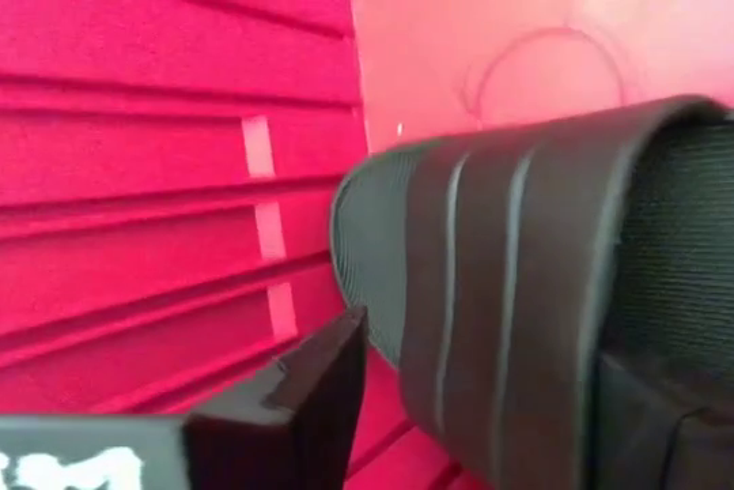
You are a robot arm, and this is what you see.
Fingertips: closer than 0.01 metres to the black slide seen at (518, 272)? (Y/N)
N
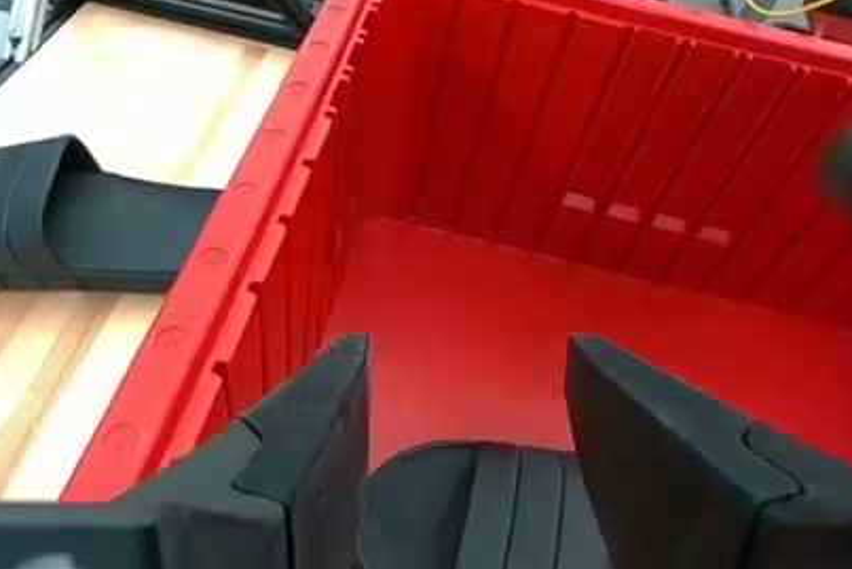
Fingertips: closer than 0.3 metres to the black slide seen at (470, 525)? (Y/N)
Y
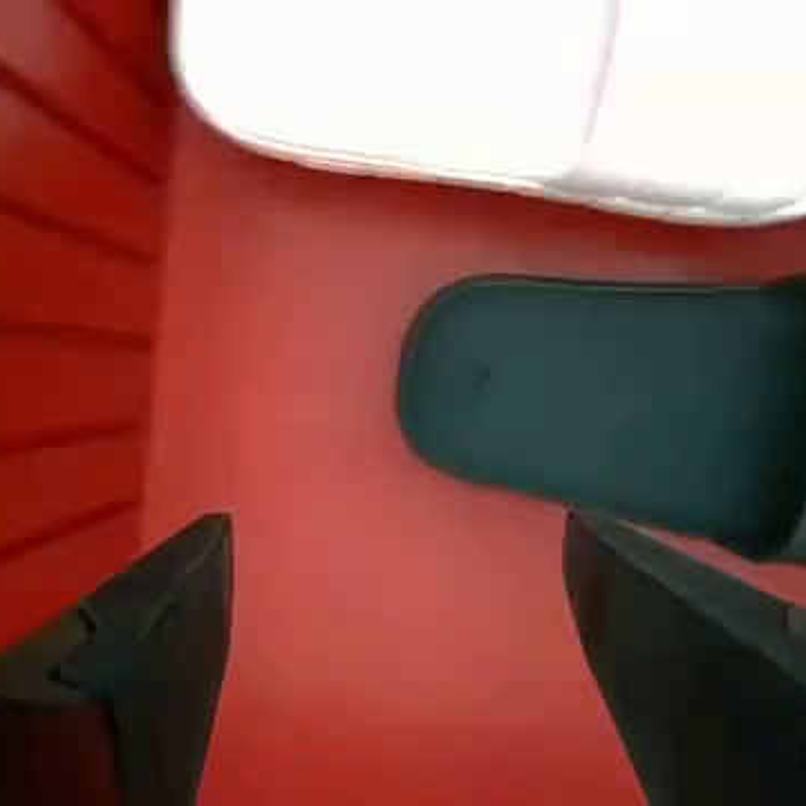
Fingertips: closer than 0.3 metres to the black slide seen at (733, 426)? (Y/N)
Y
